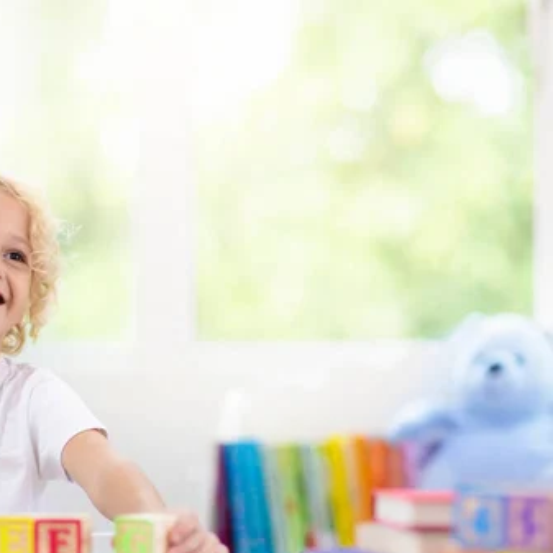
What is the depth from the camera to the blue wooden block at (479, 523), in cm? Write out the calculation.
Opposite edges: (480, 490), (480, 549)
Real span across the view ≈ 4.2 cm
Span in the image = 549 − 490 = 59 px
Focal length ≈ 1940 px
Depth = focal length × real span / span in the image = 1940 × 4.2 / 59 = 138.1 cm
